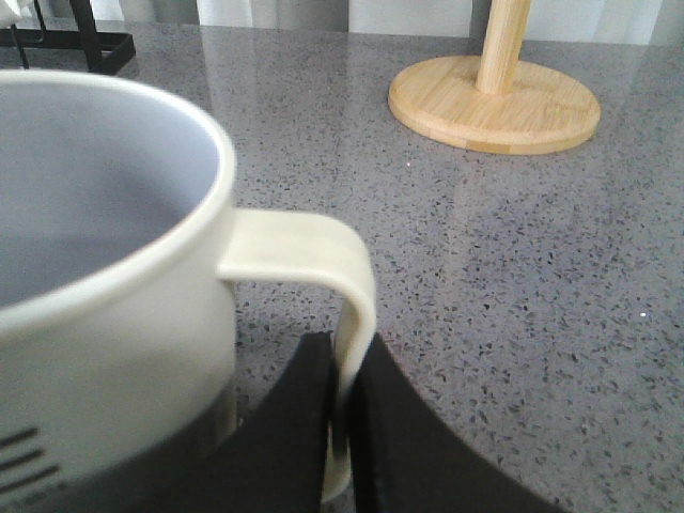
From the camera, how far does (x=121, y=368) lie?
0.07 meters

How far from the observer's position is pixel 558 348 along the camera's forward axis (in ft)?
0.61

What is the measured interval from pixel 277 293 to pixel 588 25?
0.41 m

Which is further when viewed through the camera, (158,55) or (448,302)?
(158,55)

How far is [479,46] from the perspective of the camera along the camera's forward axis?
0.44 metres

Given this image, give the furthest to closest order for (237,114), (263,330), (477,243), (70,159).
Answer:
(237,114) > (477,243) > (263,330) > (70,159)

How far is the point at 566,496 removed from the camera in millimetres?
144

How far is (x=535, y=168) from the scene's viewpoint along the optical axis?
286mm

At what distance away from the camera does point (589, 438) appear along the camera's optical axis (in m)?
0.16

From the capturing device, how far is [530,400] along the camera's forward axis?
16.8cm

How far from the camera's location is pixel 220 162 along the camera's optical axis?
0.288 feet

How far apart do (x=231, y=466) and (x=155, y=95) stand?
0.238ft

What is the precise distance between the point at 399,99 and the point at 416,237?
0.13 m

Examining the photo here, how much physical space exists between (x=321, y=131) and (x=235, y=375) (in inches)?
6.93

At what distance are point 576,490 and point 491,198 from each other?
14.7cm

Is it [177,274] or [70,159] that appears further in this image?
[70,159]

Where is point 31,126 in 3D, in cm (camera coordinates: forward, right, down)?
(11.6, -6.7, -2.6)

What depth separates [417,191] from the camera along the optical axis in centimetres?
26.3

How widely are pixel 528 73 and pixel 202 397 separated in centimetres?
34.7

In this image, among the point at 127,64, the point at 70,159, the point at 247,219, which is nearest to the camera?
the point at 247,219

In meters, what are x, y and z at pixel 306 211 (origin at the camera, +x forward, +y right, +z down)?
(0.246, -0.015, -0.015)

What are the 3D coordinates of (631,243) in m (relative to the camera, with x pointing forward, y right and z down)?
(0.236, 0.130, 0.000)

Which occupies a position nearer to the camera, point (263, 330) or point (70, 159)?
point (70, 159)
